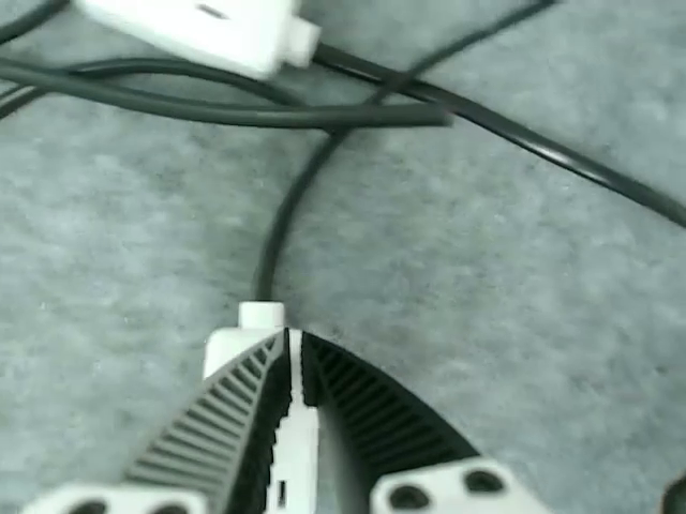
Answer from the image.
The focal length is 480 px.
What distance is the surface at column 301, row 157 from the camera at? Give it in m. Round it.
The camera is 0.14 m from the surface at column 301, row 157.

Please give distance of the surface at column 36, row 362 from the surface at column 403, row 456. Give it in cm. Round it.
My estimate is 11 cm.

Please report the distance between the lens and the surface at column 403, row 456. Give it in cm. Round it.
8 cm, roughly.

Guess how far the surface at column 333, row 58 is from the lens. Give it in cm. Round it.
I'd estimate 13 cm.

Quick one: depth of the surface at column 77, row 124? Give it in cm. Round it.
It's roughly 13 cm from the lens.

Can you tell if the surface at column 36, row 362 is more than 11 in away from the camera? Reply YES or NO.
NO

